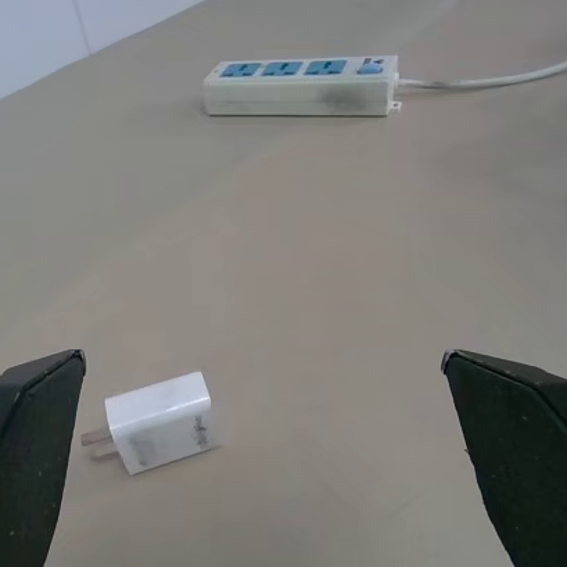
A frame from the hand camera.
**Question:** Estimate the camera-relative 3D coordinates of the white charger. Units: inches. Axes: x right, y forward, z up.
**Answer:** (-0.8, 8.5, -1.5)

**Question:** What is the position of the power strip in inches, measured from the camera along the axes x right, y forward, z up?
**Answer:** (4.2, 17.2, 7.7)

